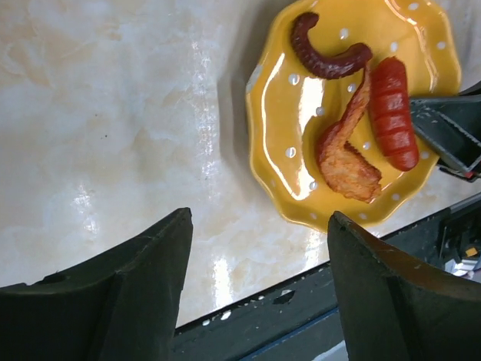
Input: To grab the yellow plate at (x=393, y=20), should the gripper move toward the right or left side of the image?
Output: right
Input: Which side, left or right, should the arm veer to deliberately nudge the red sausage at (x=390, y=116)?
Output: right
